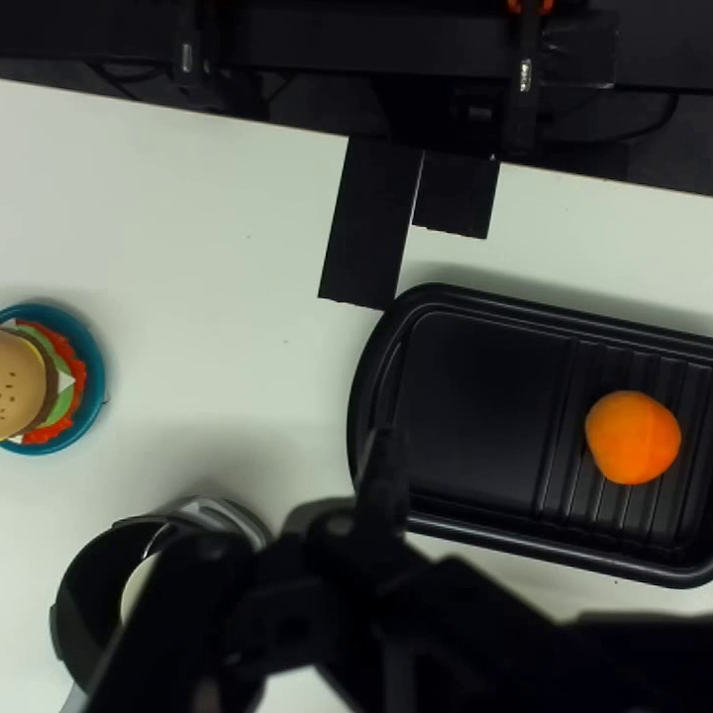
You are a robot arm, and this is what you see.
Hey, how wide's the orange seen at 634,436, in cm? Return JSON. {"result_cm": 5.6}
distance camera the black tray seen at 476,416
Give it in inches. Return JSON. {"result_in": 18.9}
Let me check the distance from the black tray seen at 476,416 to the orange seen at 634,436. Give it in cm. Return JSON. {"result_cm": 10.4}
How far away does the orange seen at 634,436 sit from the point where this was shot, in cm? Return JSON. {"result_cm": 43.5}
